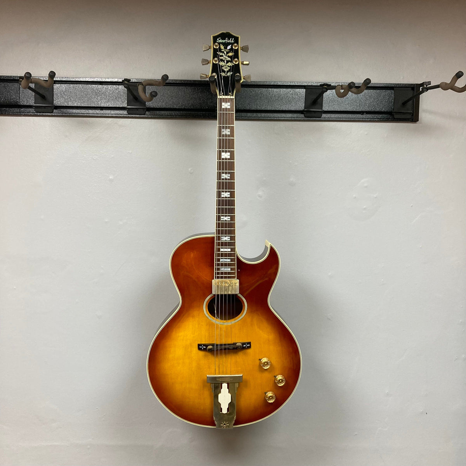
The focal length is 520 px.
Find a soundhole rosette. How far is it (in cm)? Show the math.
Pixel: (225, 308)
Edges: (203, 309), (247, 308)
Span in pixels = √((247 - 203)² + (309 - 308)²) = 44 px
True span ≈ 11.0 cm
Depth = focal length × true span / span in pixels = 520 × 11.0 / 44 = 130.0 cm
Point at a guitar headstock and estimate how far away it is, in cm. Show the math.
Pixel: (225, 63)
Edges: (224, 32), (226, 95)
Span in pixels = √((226 - 224)² + (95 - 32)²) = 63 px
True span ≈ 16.3 cm
Depth = focal length × true span / span in pixels = 520 × 16.3 / 63 = 134.5 cm
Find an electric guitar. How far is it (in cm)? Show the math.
Pixel: (223, 300)
Edges: (223, 426), (225, 32)
Span in pixels = √((225 - 223)² + (426 - 32)²) = 394 px
True span ≈ 99.9 cm
Depth = focal length × true span / span in pixels = 520 × 99.9 / 394 = 131.8 cm
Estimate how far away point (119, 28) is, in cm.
149.7
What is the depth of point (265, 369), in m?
1.332
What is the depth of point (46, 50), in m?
1.489
